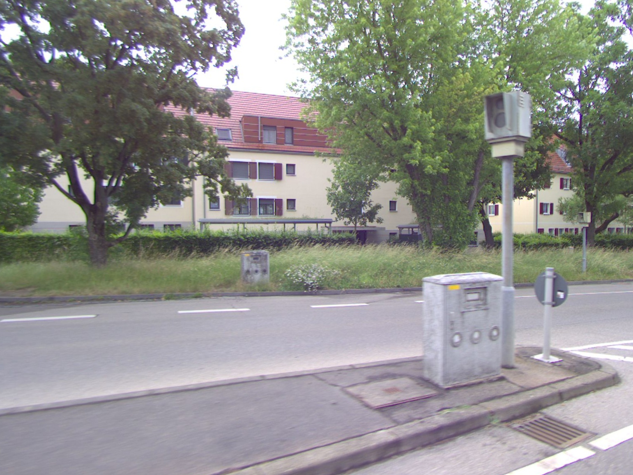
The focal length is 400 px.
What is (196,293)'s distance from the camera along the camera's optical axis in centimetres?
1083

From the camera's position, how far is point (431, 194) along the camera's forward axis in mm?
17161

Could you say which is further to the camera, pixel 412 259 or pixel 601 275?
pixel 601 275

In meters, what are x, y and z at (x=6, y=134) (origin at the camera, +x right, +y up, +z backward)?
(-8.23, 2.64, -11.30)

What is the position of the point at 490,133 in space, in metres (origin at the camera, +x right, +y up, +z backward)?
(1.88, 1.08, -4.28)

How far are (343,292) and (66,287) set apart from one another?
293 inches

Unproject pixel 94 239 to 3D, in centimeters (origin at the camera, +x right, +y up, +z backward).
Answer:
(-721, -6, -1361)

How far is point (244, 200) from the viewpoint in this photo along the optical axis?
734 inches

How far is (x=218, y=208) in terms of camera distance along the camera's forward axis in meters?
32.2

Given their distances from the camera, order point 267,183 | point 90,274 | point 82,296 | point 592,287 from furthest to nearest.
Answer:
point 267,183 > point 592,287 > point 90,274 > point 82,296

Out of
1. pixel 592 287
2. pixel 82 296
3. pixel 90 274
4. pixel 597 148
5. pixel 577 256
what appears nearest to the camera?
pixel 82 296

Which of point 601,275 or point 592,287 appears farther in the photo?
point 601,275

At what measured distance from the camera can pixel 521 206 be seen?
45.6 m

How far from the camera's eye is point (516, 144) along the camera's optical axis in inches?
169

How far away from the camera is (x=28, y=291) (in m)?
10.8

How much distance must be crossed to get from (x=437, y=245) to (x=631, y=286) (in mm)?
7184

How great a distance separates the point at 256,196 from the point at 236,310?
2492cm

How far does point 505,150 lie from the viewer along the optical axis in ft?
13.7

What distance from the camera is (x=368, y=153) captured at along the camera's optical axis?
55.0 feet

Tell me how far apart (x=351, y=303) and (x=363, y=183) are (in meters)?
20.3

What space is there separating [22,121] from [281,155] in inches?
915

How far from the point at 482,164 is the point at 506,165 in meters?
15.0

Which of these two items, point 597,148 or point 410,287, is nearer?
point 410,287
